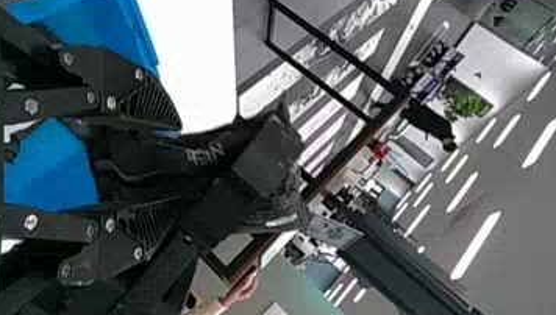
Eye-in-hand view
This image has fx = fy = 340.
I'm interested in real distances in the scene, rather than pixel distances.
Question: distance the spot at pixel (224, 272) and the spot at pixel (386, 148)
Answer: 0.96 meters

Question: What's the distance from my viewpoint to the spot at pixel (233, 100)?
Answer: 0.74 meters

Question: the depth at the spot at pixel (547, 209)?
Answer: 3.73 meters

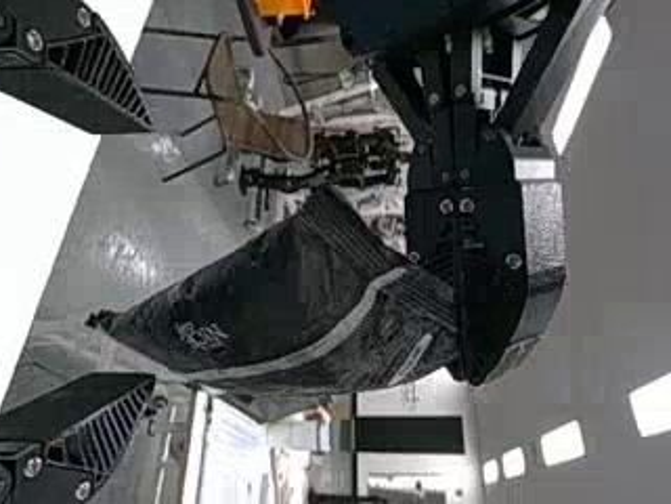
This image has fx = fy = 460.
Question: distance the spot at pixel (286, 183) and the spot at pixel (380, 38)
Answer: 3.29 meters

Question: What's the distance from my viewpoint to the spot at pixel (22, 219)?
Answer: 0.43 meters

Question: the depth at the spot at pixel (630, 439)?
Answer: 3.31 meters

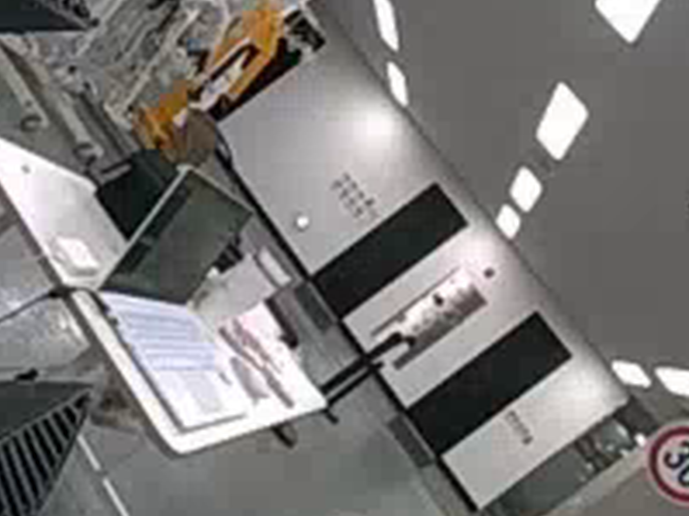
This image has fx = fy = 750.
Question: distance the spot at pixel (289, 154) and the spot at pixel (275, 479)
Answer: 5.41 meters

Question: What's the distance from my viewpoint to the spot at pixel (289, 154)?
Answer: 8.79 meters

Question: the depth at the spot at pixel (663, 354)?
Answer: 7.03 meters

